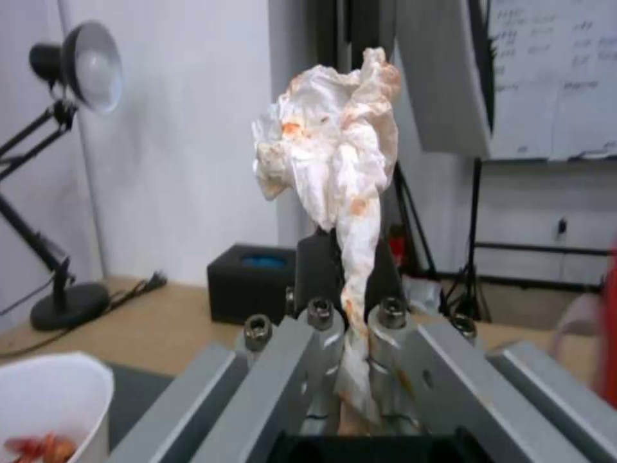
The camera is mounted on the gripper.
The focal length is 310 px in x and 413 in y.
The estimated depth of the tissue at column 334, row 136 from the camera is 13.1 centimeters.
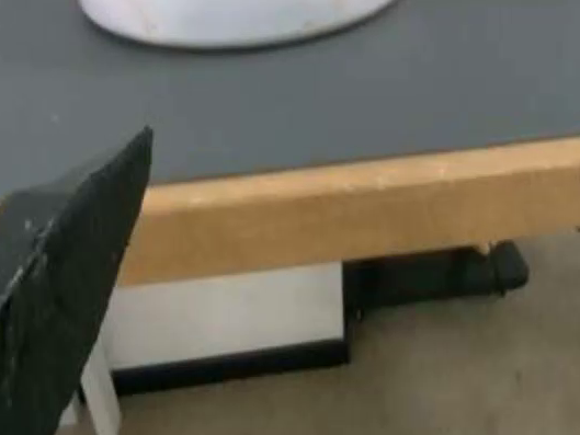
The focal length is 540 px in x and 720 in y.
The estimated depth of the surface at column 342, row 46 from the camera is 26.9 centimeters.
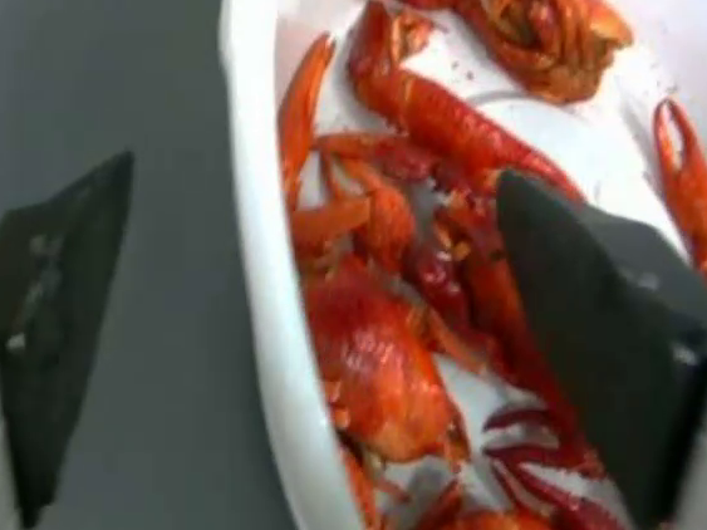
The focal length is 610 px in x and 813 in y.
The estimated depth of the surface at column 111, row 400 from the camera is 16.4 centimeters.
